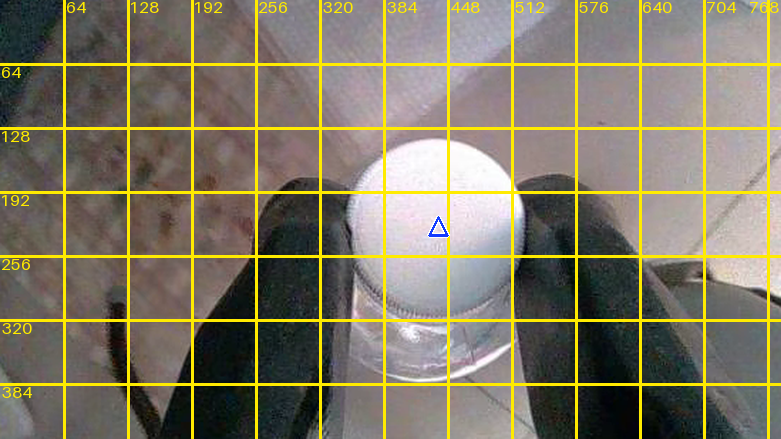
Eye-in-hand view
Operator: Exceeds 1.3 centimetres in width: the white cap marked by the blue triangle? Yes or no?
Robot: yes
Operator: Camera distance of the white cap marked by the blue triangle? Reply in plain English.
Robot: That's 8.7 centimetres.
